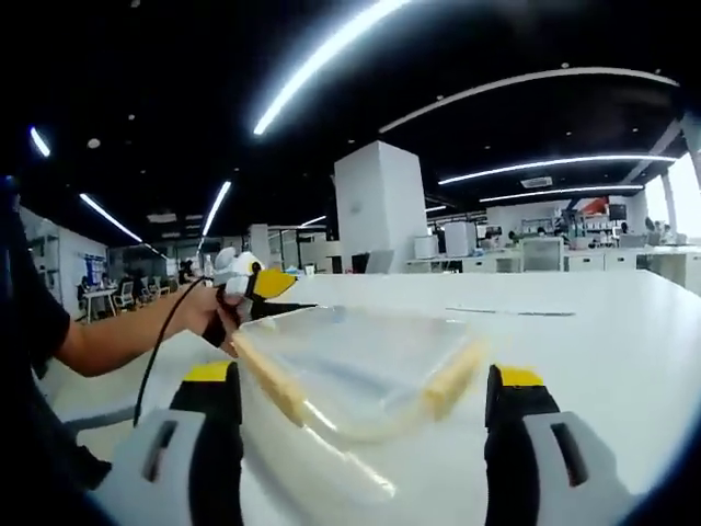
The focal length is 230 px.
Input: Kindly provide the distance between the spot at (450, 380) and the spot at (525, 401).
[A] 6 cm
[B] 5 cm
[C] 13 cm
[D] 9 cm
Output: B
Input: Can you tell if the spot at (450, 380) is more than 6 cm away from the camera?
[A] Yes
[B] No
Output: A
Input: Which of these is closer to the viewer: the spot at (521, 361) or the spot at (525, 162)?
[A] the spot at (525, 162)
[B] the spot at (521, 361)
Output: B
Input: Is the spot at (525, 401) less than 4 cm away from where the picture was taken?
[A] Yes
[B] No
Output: B
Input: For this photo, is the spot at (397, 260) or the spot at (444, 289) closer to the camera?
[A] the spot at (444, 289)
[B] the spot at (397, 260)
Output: A
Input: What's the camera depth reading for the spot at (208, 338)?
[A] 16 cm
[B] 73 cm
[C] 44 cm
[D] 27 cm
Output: D
